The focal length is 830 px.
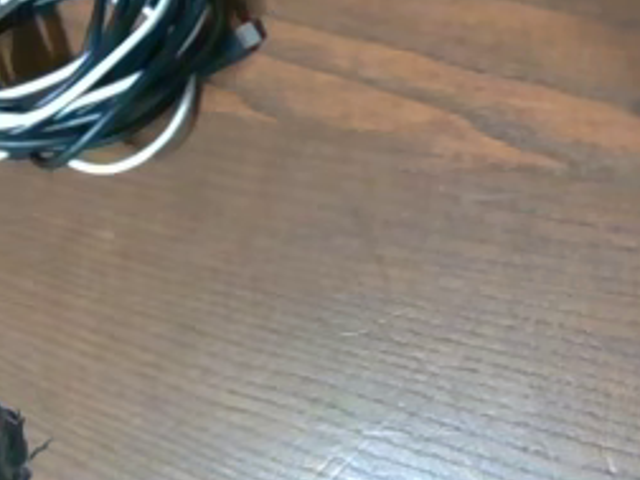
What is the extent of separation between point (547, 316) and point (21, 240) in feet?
0.68

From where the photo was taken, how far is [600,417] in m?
0.24

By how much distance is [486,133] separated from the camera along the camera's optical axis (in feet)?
0.85

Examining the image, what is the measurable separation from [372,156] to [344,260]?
0.04 m

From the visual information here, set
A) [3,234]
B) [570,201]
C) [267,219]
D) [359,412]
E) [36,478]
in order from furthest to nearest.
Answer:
[3,234] → [36,478] → [267,219] → [359,412] → [570,201]

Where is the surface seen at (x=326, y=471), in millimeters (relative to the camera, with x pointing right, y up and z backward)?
(2, -73, -269)

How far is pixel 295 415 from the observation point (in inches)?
10.85

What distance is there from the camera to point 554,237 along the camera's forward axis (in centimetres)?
24.6

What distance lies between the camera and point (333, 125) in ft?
0.92

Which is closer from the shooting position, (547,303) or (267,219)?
(547,303)

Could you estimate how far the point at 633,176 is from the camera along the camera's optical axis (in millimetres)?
238

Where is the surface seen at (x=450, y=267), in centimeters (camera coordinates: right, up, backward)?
(4.1, -0.8, -25.9)

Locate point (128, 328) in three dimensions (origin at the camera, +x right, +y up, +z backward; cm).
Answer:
(-7.0, -3.2, -30.7)

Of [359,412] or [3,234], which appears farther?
[3,234]

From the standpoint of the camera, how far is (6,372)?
12.93 inches

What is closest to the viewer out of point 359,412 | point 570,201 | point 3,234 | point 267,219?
point 570,201

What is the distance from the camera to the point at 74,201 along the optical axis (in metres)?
0.32

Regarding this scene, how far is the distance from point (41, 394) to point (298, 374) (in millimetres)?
108

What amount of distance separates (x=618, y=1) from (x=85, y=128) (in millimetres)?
178

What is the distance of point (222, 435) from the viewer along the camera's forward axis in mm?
286

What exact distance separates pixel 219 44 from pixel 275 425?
0.434ft

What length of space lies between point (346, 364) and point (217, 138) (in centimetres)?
9.4

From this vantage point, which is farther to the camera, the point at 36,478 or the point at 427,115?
the point at 36,478
